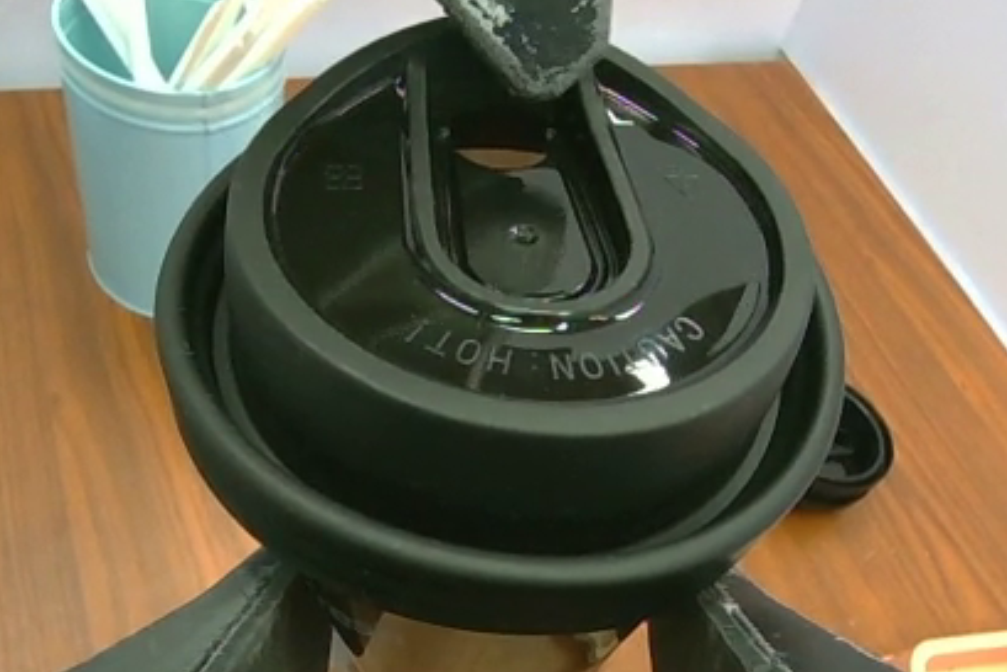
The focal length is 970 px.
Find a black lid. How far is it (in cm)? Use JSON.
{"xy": [520, 331], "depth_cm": 10.4}
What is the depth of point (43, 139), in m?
0.599
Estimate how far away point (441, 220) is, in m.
0.115
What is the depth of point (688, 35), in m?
0.824
